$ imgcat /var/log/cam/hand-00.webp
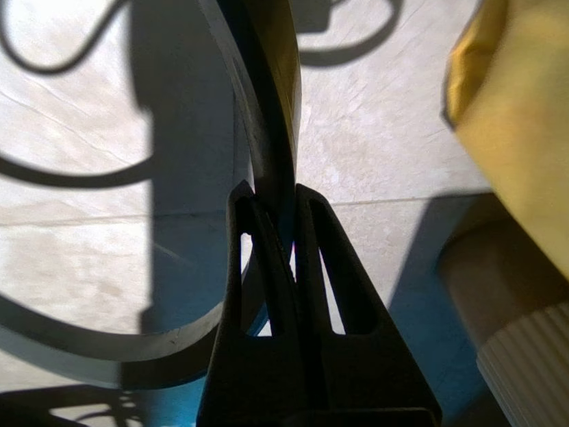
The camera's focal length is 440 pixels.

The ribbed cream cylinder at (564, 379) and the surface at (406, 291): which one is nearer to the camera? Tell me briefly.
The ribbed cream cylinder at (564, 379), I think.

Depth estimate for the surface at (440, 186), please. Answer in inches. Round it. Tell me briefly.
Maybe 16 inches.

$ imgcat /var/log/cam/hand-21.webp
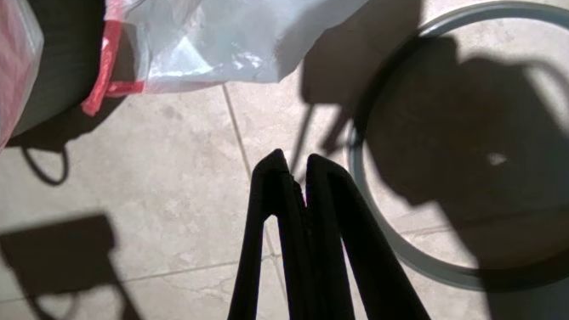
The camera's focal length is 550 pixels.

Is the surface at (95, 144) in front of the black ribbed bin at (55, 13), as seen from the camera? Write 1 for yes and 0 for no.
0

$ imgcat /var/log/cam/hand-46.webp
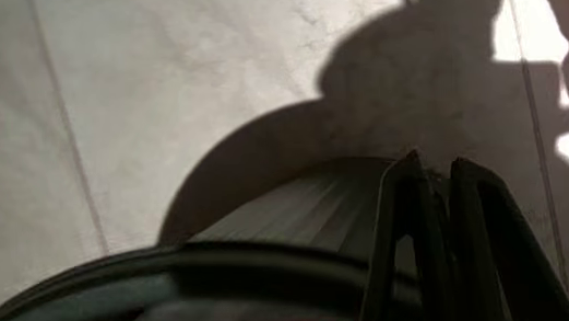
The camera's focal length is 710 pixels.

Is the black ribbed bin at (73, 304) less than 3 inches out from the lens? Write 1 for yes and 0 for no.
0

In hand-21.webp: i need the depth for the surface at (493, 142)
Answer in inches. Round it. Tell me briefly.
Roughly 19 inches from the viewpoint.

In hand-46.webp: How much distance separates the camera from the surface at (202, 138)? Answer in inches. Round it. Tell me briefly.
Roughly 18 inches from the viewpoint.

